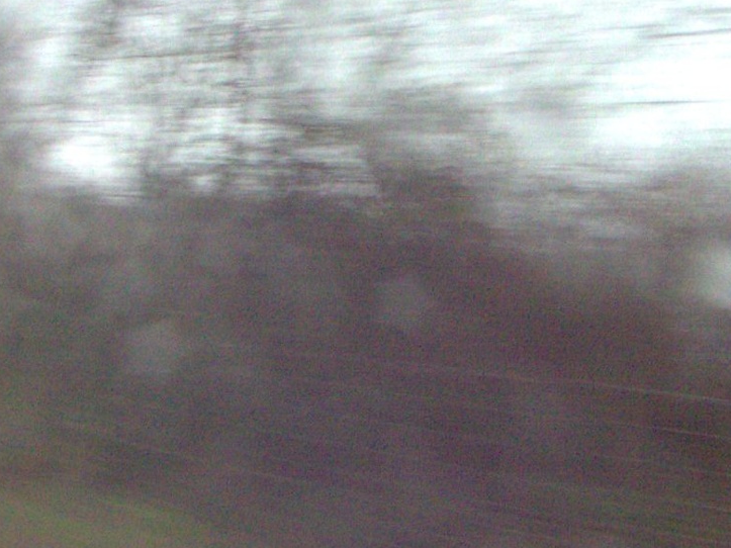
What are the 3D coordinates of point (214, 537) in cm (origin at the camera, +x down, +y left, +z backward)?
(225, 134, -866)

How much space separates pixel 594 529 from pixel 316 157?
4138 mm

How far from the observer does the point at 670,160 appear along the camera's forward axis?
21.4ft

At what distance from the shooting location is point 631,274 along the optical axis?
8.33m

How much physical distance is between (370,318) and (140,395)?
2.48 metres

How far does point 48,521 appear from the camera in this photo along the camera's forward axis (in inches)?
335

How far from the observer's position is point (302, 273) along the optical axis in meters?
8.70

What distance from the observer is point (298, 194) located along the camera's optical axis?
388 inches

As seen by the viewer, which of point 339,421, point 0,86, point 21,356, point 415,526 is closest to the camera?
point 415,526

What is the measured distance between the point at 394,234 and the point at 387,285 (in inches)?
34.7

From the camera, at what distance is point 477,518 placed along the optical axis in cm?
948

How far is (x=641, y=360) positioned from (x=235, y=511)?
382 centimetres

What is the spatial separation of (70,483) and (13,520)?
4.62 ft

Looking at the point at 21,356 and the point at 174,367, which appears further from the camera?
the point at 21,356

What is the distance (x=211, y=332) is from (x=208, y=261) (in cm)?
71

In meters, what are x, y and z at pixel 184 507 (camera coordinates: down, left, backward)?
(2.18, 1.76, -9.51)

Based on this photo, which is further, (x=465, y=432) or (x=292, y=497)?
(x=292, y=497)

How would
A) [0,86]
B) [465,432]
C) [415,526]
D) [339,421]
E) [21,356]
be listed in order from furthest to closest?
[21,356]
[0,86]
[339,421]
[415,526]
[465,432]

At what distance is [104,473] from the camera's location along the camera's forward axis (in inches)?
406

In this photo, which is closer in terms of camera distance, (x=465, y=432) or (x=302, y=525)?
(x=465, y=432)

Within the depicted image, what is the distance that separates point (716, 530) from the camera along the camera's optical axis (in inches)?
315

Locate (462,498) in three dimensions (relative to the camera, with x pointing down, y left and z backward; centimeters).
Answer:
(182, -81, -824)

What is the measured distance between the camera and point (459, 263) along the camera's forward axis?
9147 millimetres
